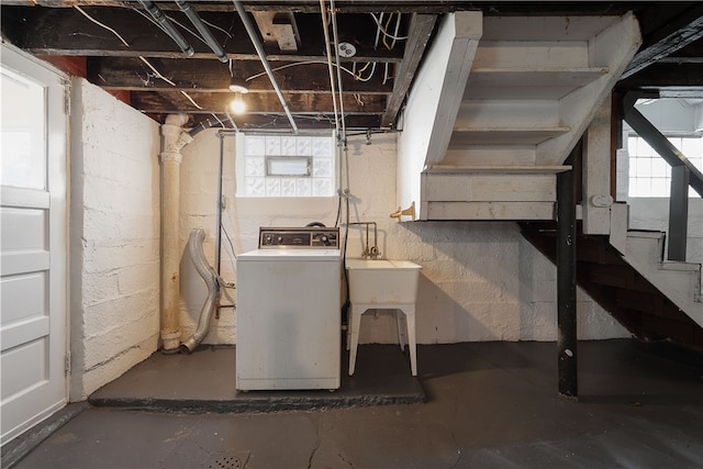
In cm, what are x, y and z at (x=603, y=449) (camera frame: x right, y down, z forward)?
(119, 102, 134)

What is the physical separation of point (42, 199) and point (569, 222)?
2922 mm

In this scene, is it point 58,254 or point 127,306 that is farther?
point 127,306

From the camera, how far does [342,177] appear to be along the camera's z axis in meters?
2.52

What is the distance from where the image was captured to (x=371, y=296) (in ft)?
6.24

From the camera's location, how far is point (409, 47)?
1.41m

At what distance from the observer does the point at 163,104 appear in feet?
7.11

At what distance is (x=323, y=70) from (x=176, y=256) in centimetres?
184

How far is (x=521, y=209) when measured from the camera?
5.51 ft

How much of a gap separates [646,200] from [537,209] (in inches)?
75.4

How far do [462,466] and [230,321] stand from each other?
2.00 m

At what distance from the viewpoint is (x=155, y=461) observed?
129cm

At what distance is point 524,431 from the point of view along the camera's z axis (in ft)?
4.80

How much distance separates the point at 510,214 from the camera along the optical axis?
1680mm

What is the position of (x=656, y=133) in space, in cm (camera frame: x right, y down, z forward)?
(190, -63, 177)

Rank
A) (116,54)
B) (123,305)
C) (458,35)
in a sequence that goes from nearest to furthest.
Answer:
(458,35)
(116,54)
(123,305)

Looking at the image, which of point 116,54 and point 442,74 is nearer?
point 442,74

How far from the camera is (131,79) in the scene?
70.6 inches

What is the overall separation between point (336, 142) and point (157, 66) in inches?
53.0

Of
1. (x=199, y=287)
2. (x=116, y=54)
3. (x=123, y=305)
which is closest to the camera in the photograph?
(x=116, y=54)

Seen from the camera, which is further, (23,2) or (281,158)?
(281,158)

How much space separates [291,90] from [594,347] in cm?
321

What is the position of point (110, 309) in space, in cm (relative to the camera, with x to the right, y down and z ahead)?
(-158, 49, 186)
